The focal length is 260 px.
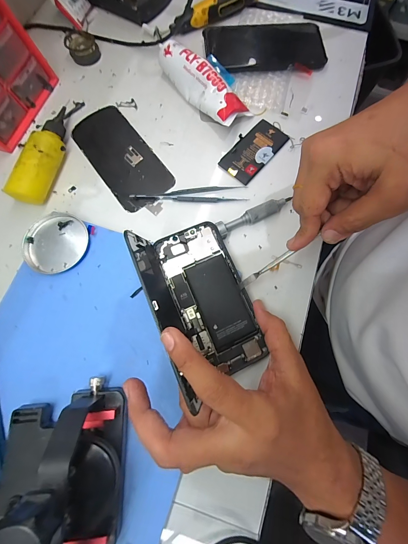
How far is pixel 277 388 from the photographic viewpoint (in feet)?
0.702

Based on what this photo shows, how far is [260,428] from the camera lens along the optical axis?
7.45 inches

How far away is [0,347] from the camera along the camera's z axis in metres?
0.289

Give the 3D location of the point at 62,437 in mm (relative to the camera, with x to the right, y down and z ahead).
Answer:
(-94, 108, 210)

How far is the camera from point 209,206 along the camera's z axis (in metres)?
0.295

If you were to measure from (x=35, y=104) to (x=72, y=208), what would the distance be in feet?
0.520

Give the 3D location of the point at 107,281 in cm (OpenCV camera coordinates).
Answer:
(-9.8, 0.5, 29.0)

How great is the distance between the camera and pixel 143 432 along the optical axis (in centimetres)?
19.4

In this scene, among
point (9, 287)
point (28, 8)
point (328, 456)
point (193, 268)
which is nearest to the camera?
point (328, 456)

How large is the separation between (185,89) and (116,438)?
0.374m

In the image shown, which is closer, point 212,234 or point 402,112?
point 402,112

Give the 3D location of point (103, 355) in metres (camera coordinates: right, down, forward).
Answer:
(-0.094, 0.075, 0.281)

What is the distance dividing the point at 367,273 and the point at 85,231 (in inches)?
12.56

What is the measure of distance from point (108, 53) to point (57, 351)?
38.5cm

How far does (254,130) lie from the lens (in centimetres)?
30.6

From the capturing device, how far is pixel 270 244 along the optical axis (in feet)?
0.946

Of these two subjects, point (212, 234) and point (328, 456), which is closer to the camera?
point (328, 456)

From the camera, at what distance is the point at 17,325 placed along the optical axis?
292 mm

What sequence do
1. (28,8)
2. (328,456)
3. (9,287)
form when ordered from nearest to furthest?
1. (328,456)
2. (9,287)
3. (28,8)

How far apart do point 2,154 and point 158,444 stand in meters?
0.365

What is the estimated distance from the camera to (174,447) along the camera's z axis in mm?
192

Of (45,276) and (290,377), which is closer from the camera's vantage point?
(290,377)

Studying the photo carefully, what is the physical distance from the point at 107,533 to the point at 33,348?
160 millimetres
